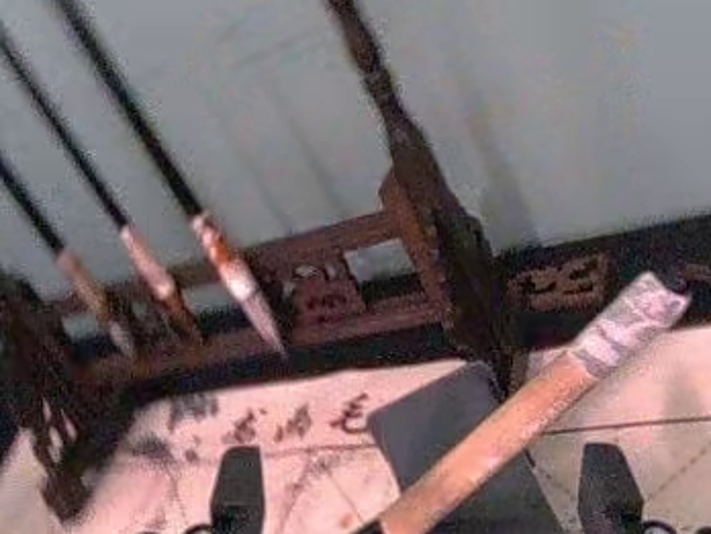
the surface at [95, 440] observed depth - 47 centimetres
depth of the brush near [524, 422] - 23 centimetres
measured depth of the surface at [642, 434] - 32 centimetres
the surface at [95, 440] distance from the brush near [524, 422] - 32 centimetres
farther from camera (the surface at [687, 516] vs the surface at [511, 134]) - the surface at [511, 134]
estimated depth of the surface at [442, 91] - 43 centimetres
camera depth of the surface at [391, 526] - 25 centimetres
